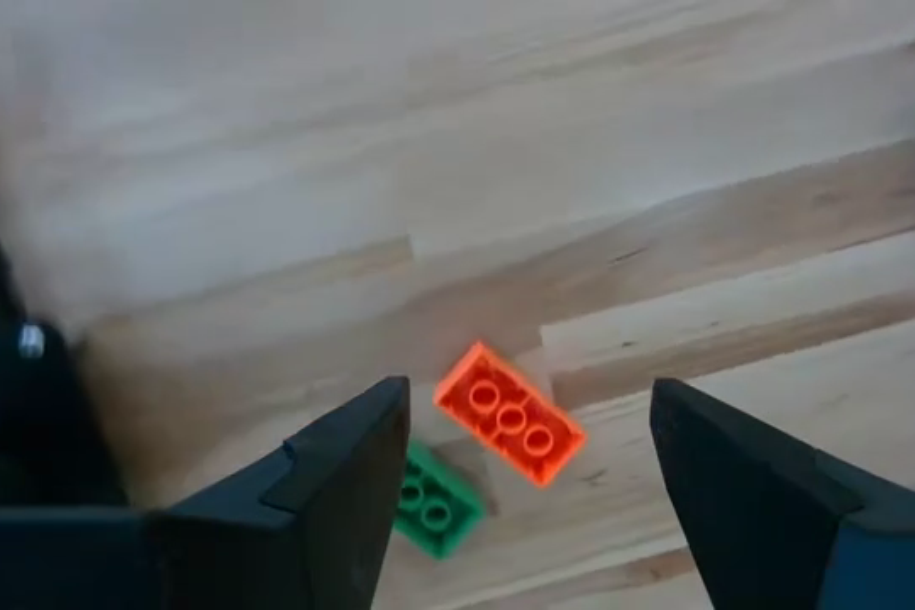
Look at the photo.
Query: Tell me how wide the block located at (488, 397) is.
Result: 1.3 in.
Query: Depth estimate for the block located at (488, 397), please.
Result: 9.8 in.
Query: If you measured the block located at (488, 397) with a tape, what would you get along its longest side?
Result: 2.7 in.
